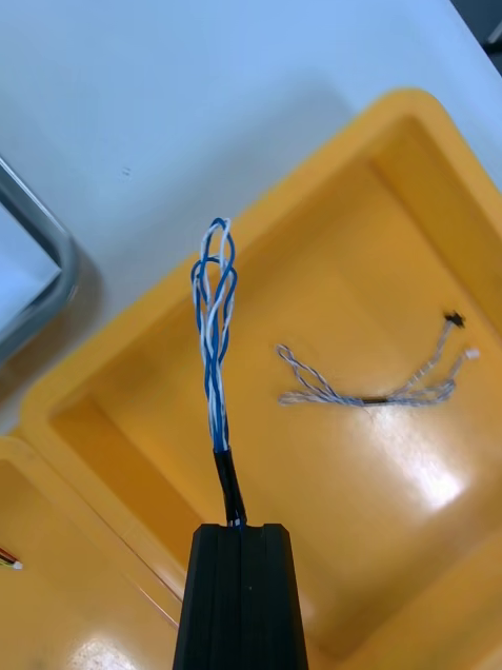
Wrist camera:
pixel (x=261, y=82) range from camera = 11.8 inches.
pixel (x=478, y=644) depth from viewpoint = 11.4 inches.
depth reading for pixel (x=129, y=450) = 11.9 inches.
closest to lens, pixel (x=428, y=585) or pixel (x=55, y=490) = Pixel (x=55, y=490).
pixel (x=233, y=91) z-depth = 11.7 inches.
